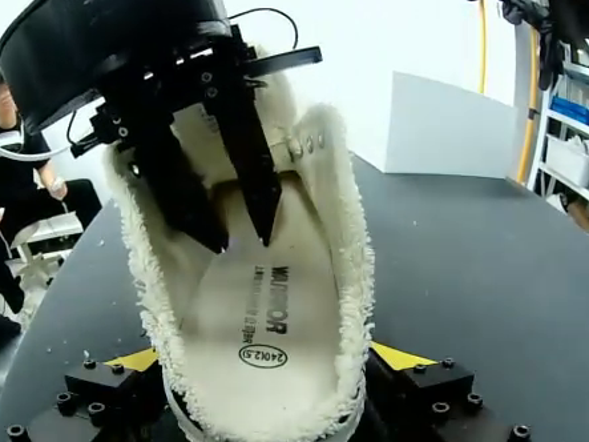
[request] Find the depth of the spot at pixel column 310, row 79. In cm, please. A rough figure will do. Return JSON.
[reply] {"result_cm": 144}
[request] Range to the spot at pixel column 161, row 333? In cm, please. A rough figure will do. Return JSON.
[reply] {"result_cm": 7}
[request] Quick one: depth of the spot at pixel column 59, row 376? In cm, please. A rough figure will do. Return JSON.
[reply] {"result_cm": 9}
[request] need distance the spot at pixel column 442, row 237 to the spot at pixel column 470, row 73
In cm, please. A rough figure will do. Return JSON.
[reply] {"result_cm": 187}
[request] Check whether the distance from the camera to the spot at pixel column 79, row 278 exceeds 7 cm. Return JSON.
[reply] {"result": true}
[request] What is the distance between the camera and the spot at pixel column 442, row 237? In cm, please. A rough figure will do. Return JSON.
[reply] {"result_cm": 22}
